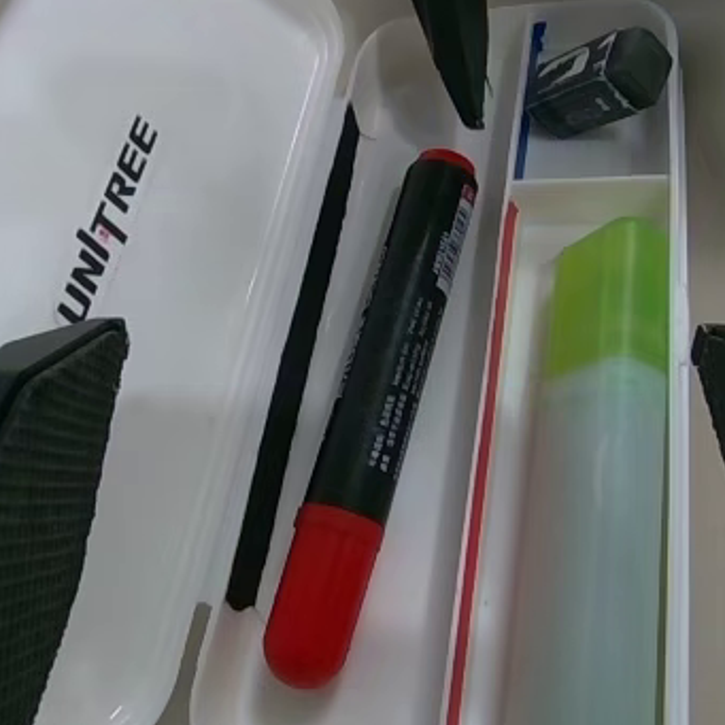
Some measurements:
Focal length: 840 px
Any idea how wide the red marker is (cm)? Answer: 1.6 cm
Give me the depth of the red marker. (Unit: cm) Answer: 14.7 cm
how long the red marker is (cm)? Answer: 11.1 cm
